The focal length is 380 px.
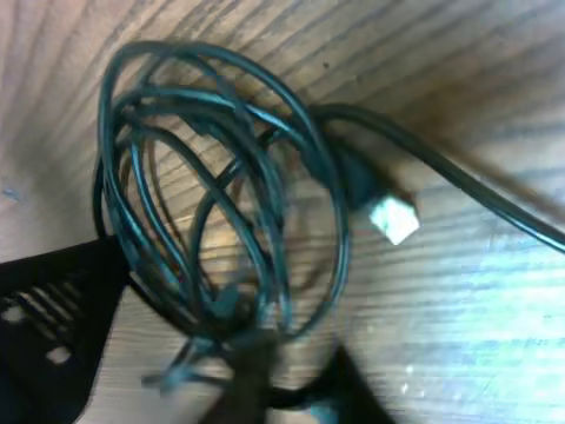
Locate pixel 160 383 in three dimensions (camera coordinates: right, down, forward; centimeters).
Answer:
(-7.5, 10.6, 24.0)

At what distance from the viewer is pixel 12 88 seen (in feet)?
0.646

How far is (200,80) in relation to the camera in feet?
0.462

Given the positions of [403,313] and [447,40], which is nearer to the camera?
[447,40]

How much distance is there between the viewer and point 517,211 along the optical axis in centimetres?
10.8

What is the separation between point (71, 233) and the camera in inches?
8.74

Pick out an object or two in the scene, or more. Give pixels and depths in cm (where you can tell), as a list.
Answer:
- single cord (546, 230)
- pale rectangular connector (392, 218): 12.8 cm

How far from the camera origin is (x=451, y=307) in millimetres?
131

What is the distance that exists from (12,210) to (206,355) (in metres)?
0.150

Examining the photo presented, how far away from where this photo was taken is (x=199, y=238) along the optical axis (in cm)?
17.2

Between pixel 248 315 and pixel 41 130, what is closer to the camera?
pixel 248 315

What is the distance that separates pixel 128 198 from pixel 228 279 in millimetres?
59

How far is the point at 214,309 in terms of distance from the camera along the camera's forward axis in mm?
178

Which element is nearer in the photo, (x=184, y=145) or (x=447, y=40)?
(x=447, y=40)

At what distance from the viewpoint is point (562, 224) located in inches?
4.15

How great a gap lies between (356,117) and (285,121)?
0.025 meters

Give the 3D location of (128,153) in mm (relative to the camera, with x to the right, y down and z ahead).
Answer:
(-66, -25, 169)

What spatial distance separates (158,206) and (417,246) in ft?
0.377
